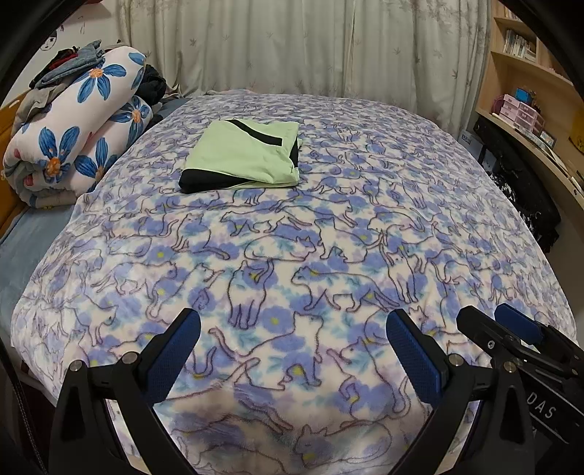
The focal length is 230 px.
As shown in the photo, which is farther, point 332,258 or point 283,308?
point 332,258

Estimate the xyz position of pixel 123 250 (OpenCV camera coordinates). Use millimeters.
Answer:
(-309, 6, 333)

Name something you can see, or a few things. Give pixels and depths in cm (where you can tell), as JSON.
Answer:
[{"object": "rolled flower-print quilt", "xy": [73, 128]}, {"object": "green garment", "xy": [245, 157], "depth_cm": 49.8}, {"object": "cat-print blanket", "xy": [329, 256], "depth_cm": 35.6}]

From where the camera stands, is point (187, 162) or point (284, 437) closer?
point (284, 437)

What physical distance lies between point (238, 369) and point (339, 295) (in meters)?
0.168

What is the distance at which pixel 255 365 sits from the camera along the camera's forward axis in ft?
0.752

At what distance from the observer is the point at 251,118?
0.745 m

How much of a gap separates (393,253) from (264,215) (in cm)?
24.5

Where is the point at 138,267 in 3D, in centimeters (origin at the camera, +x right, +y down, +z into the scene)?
(-25.6, 3.3, 31.4)

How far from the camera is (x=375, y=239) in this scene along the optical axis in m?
0.386

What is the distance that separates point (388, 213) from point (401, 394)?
0.353 metres

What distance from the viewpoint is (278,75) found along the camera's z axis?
3.568 ft

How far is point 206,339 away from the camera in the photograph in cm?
25.0

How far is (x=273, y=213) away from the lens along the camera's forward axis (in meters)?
0.420

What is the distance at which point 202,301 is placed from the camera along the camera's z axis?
0.952ft

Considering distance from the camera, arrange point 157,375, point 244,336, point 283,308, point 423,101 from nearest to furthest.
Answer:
point 157,375 → point 244,336 → point 283,308 → point 423,101

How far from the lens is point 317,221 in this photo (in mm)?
412

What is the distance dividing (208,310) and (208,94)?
4.642ft
